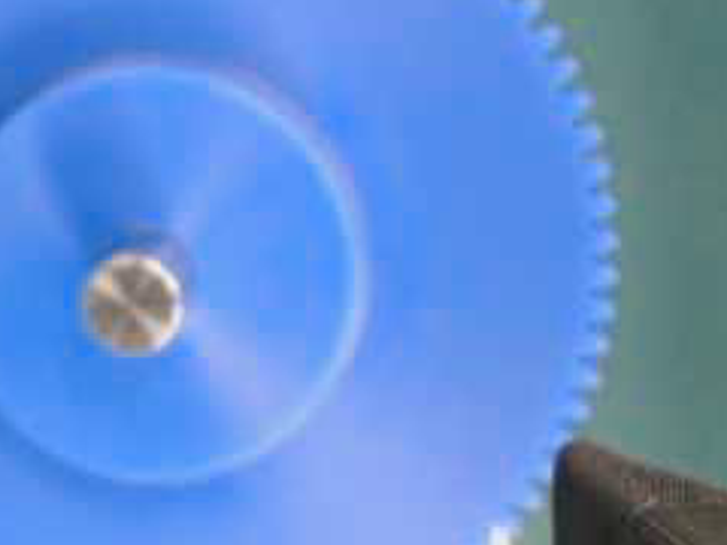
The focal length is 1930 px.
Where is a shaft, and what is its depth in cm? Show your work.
Location: (131, 301)
Edge pixels: (133, 252), (133, 352)
Apparent size = 352 - 252 = 100 px
Actual size ≈ 1.2 cm
Distance from the camera = focal length · actual size / apparent size = 1930 · 1.2 / 100 = 23.2 cm
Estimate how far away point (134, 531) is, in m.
0.269
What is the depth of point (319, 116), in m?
0.255
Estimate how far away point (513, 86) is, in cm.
25.3
